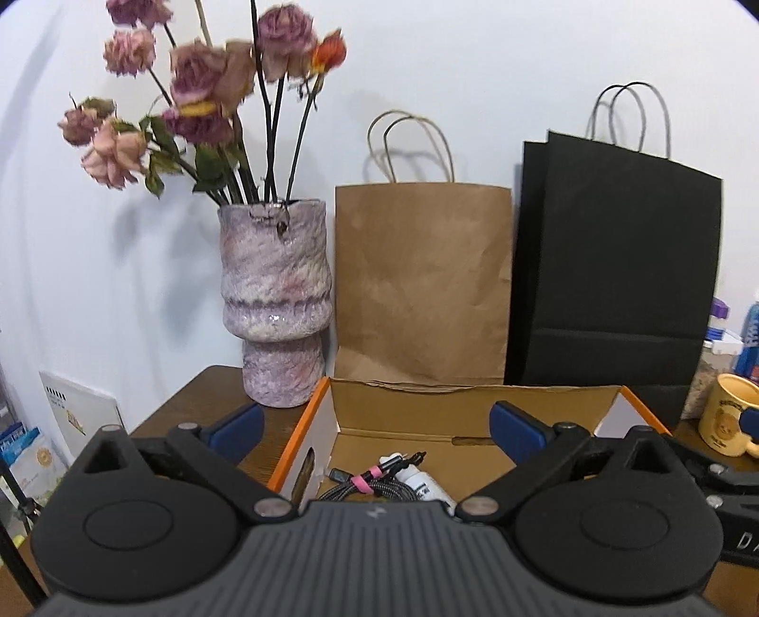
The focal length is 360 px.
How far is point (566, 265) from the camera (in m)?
0.31
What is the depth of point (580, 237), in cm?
30.5
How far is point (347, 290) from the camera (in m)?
0.42
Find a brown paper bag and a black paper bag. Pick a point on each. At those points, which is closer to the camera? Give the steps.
Brown paper bag: at (422, 253), depth ≈ 38.4 cm
Black paper bag: at (617, 253), depth ≈ 30.1 cm
Depths: 30.1 < 38.4
Answer: black paper bag
